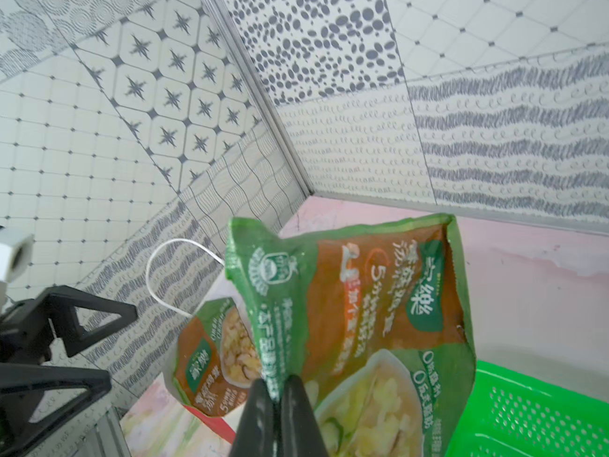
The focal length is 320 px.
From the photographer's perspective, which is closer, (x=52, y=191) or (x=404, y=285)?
(x=404, y=285)

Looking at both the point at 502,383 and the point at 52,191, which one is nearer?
the point at 502,383

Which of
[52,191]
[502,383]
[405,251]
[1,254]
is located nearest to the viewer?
[405,251]

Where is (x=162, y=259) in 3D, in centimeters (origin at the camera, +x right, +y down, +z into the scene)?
(-33.7, 6.8, 71.6)

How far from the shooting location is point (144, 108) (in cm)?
63.5

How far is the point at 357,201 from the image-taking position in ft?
2.845

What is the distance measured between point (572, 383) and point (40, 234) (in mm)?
836

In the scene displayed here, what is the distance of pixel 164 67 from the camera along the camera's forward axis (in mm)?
653

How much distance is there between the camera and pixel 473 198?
67.0cm

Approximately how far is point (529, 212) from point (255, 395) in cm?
68.3

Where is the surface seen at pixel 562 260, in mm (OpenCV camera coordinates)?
(389, 44, 525)

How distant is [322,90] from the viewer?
71.0 centimetres

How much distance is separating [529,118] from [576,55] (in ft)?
0.314

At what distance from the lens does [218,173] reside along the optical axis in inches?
31.04

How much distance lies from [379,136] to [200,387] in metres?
0.577

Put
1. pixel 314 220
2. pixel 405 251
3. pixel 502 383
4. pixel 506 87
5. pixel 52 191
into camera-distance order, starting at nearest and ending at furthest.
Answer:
1. pixel 405 251
2. pixel 502 383
3. pixel 506 87
4. pixel 52 191
5. pixel 314 220

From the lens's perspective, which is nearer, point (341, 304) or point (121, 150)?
point (341, 304)

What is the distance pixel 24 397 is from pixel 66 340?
0.090 metres

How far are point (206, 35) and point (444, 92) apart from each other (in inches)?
21.32

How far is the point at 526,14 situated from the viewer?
42.7 cm

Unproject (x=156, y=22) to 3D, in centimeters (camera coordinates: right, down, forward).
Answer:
(-31.9, -41.4, 62.9)

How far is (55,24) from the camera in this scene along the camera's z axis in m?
0.505

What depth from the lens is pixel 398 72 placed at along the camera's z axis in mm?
578
